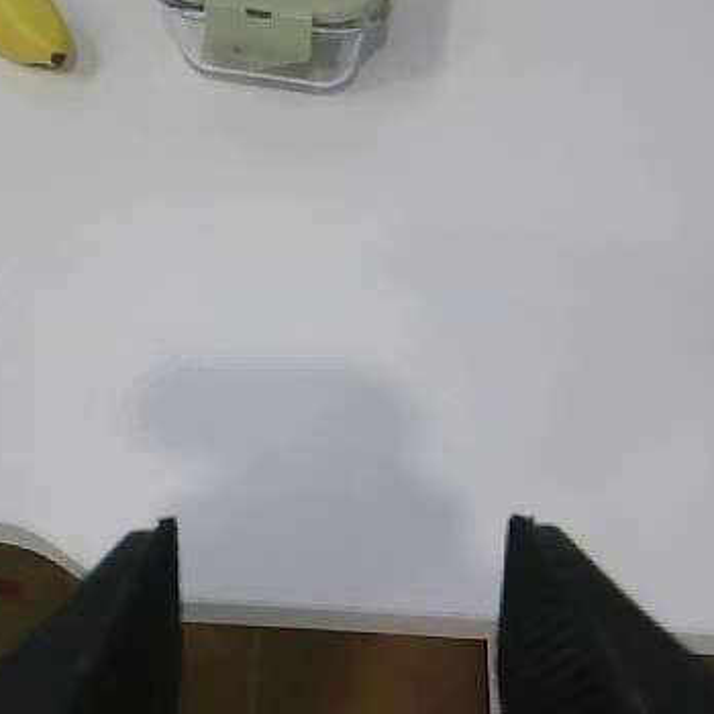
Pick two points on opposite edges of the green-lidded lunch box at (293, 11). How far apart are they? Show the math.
Actual size ≈ 9.7 cm
Edge pixels: (164, 11), (390, 11)
Apparent size = 390 − 164 = 226 px
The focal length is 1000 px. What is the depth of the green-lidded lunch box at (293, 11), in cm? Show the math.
Distance from the camera = focal length × actual size ÷ apparent size = 1000 × 9.7 ÷ 226 = 42.9 cm
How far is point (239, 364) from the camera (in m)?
0.374
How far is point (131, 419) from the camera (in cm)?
35.7
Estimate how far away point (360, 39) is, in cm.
43.8
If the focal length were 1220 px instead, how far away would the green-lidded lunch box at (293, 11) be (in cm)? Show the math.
Distance from the camera = focal length × actual size ÷ apparent size = 1220 × 9.7 ÷ 226 = 52.4 cm
